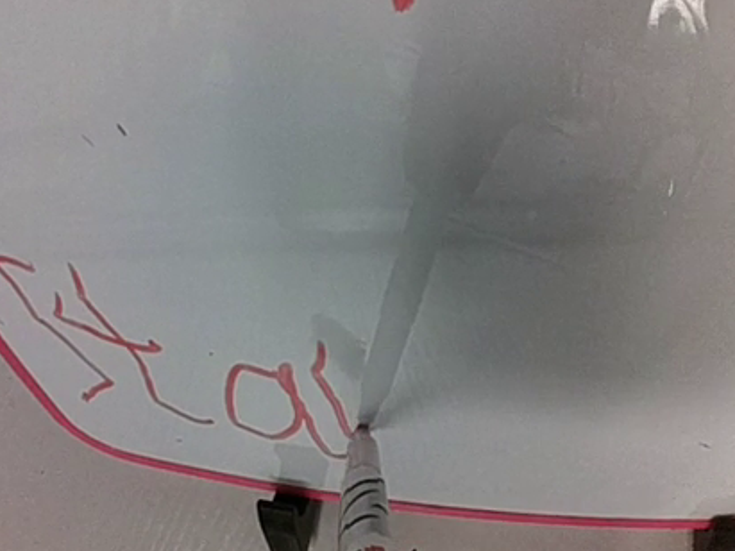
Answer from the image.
**Question:** the depth at the marker at 363,510?
**Answer:** 4.4 inches.

**Question:** what depth is the spot at 666,77 at
**Answer:** 3.0 inches.

**Question:** Figure out whether the spot at 292,516 or the spot at 734,299 is nearer the camera.
**Answer:** The spot at 734,299.

